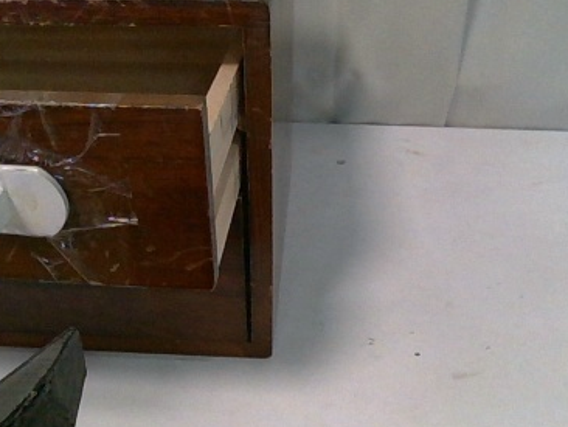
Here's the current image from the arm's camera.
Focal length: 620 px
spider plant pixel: no spider plant in view
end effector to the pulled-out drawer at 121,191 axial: 11.6 cm
